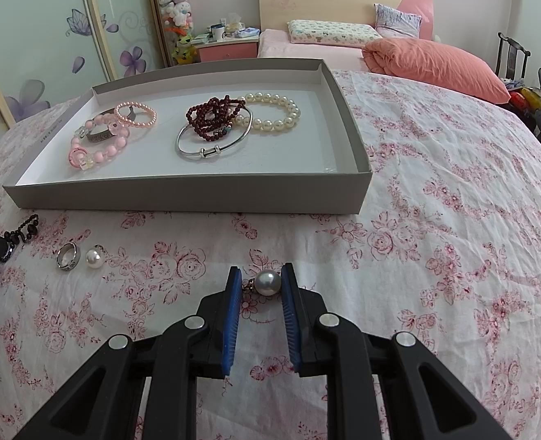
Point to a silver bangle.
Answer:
(213, 141)

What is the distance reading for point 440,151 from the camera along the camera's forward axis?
0.19 metres

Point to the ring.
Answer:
(68, 257)

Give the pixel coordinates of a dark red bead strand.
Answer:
[213, 116]

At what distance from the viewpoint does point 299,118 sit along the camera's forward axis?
0.719ft

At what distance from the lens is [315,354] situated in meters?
0.07

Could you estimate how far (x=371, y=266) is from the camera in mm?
132

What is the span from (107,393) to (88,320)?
9.9 centimetres

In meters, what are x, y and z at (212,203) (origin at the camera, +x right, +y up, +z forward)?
(-0.034, 0.010, 0.147)

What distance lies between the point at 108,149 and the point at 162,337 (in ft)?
0.66

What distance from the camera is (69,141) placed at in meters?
0.23

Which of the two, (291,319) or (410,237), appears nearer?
(291,319)

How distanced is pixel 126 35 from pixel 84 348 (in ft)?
6.31

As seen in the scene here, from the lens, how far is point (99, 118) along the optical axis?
22.2cm

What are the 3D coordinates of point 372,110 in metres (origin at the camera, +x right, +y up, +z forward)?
(0.110, 0.117, 0.238)

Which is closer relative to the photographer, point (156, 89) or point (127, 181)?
point (127, 181)

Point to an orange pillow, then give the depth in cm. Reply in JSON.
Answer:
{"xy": [434, 63], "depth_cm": 74.2}

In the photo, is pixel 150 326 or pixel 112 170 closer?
pixel 150 326

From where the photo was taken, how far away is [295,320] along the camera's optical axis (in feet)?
0.26

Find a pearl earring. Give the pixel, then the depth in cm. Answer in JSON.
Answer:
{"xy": [267, 282], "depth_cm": 11.9}

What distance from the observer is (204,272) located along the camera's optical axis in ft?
0.44

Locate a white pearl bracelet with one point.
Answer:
(275, 112)

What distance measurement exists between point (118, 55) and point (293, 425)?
186.2 cm
